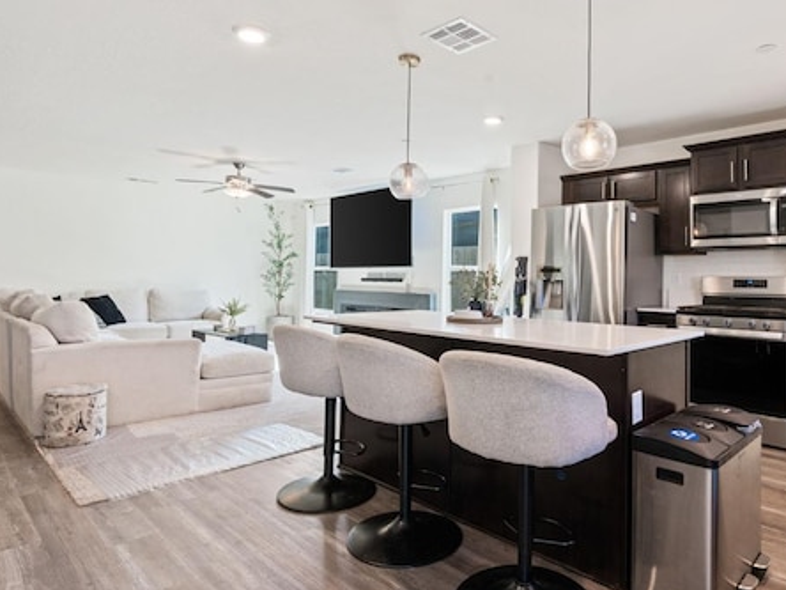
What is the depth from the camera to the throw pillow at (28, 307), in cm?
469.5
